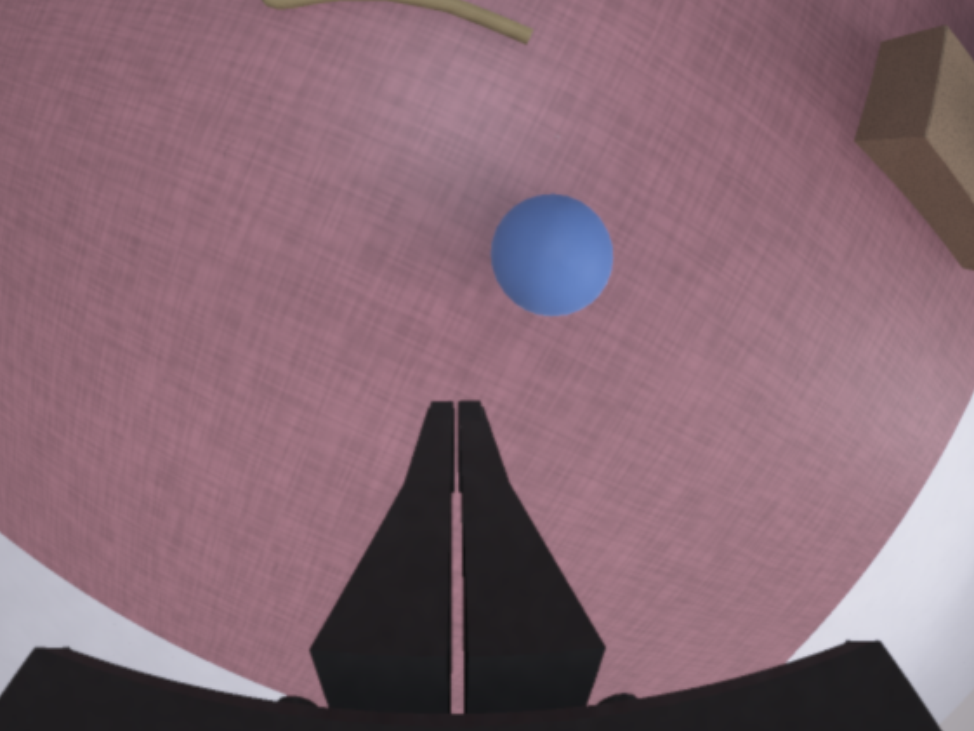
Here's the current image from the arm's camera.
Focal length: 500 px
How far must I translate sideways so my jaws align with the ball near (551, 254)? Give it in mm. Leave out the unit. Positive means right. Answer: 27
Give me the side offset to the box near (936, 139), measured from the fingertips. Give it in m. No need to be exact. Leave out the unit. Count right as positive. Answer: 0.19
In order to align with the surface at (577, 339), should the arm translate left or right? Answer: right
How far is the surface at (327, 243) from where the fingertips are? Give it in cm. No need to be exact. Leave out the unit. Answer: 8
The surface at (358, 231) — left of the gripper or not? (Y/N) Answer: Y
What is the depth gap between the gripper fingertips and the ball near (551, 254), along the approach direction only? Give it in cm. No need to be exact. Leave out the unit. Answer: 1
